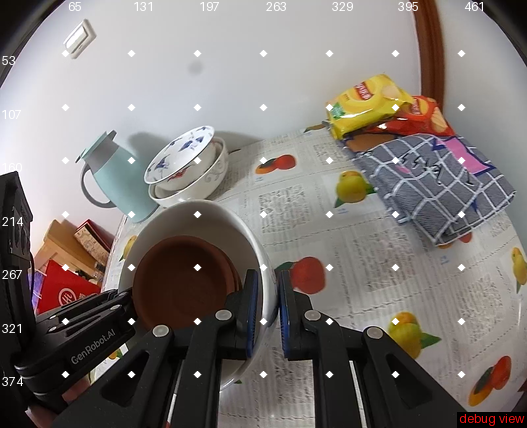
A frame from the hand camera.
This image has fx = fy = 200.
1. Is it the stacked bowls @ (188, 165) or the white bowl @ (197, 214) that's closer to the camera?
The white bowl
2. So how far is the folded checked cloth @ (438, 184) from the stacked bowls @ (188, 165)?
Around 0.410m
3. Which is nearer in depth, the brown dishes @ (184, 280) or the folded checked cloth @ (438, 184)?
The brown dishes
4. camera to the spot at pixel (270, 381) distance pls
Around 0.187m
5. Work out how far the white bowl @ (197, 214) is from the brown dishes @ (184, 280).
Around 0.046m
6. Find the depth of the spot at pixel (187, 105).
Around 0.392m
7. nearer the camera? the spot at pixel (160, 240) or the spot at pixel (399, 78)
The spot at pixel (160, 240)
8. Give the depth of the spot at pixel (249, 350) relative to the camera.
Around 0.066m
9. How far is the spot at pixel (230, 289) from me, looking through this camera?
Around 0.112m
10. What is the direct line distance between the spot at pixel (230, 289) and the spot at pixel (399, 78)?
Around 0.615m
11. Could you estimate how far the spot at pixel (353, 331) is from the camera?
Around 0.071m
